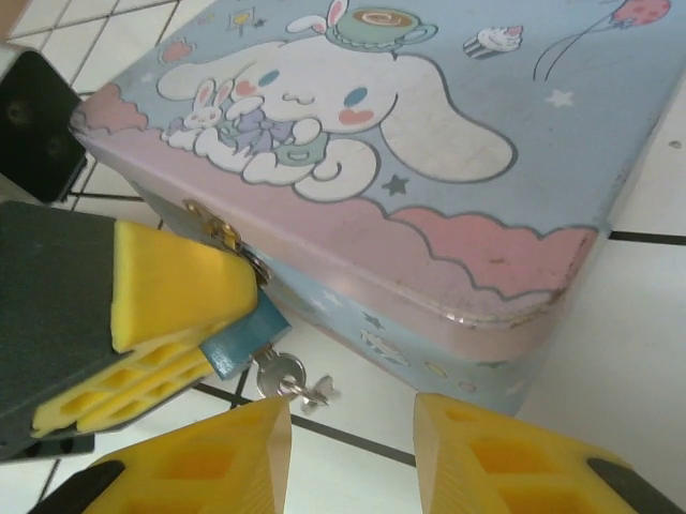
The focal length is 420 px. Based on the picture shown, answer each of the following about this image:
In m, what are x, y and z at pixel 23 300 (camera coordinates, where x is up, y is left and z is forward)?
(-0.009, 0.075, 0.099)

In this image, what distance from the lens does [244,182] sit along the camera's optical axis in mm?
108

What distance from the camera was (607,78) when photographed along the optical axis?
0.301 ft

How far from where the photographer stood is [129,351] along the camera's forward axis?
0.320 feet

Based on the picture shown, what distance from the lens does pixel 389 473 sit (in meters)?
0.16

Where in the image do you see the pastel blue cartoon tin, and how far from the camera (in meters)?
[429, 193], 0.091 meters

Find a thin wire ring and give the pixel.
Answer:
(318, 393)

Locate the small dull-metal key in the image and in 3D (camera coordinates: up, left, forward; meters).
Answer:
[281,373], at (-0.032, 0.017, 0.120)

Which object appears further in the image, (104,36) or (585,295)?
(104,36)

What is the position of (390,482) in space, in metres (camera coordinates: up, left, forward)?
(-0.084, -0.018, 0.159)

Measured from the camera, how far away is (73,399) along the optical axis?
10.7 centimetres

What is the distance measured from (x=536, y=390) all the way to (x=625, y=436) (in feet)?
0.10

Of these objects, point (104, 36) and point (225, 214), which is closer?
point (225, 214)

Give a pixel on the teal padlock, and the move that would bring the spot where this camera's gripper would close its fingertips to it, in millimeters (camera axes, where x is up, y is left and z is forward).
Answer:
[244,341], offset (12, 29, 25)

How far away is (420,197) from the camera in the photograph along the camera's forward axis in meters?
0.09

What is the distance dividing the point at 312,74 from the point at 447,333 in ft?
0.29

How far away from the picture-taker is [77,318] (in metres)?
0.10

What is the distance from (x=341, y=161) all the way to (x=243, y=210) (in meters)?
0.03

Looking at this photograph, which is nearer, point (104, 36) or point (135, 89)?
point (135, 89)

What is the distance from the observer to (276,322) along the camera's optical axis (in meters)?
0.12

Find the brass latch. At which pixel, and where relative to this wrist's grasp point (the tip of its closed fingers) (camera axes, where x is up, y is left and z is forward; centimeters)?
(211, 227), offset (4.5, 4.1, 3.4)

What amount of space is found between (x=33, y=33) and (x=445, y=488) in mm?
634
